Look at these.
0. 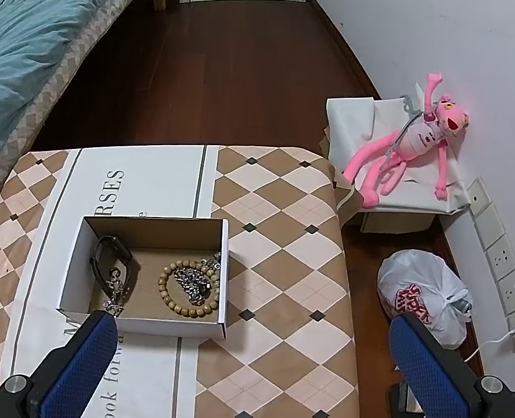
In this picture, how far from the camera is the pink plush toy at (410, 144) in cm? 82.4 centimetres
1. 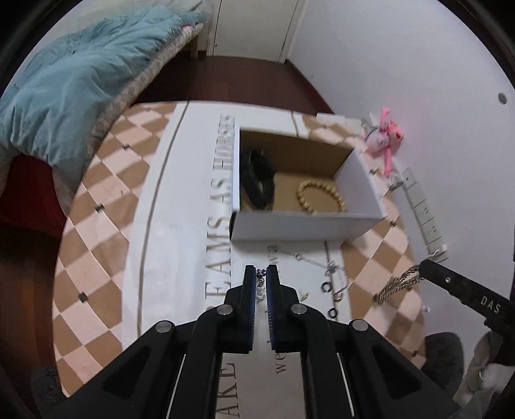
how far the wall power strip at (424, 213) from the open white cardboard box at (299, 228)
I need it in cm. 78.6 centimetres
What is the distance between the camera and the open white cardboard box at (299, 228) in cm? 20.7 centimetres
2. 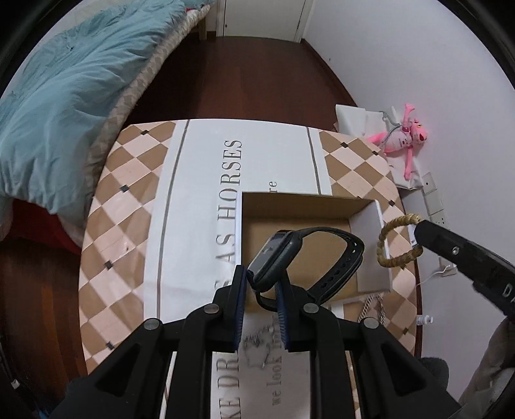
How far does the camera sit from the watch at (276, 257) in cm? 10.1 centimetres
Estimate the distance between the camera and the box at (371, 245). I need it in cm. 23.1 centimetres
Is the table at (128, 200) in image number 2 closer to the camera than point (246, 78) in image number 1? Yes
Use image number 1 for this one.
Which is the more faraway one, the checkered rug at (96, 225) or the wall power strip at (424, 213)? The wall power strip
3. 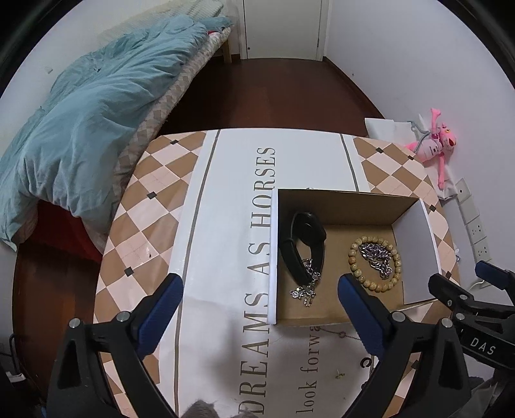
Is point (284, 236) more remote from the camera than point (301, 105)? No
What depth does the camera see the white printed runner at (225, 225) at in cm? 24.3 centimetres
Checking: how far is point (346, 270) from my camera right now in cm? 21.0 centimetres
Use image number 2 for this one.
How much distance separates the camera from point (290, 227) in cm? 26.9 centimetres
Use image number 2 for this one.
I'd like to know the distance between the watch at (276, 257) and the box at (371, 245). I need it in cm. 19.2 centimetres
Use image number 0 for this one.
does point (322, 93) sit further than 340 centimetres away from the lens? No
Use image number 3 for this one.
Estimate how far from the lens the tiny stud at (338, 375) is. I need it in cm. 15.3 centimetres
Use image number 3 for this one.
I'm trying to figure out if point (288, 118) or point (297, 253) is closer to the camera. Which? Point (297, 253)
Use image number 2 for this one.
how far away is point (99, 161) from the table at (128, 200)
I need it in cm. 18.0 centimetres
